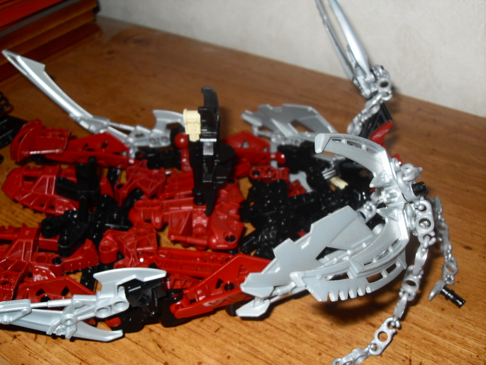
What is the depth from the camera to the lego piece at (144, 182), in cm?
31.4
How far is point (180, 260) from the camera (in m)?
0.262
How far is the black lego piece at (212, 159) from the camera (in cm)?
26.3
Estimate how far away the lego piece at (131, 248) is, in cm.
27.6
